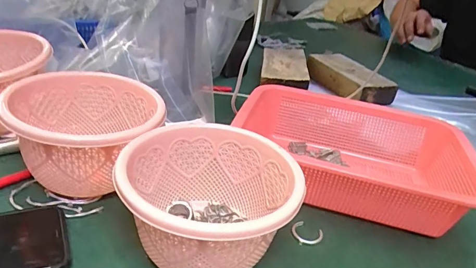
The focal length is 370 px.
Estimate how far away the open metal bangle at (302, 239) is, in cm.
37.5
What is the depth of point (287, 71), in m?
0.72
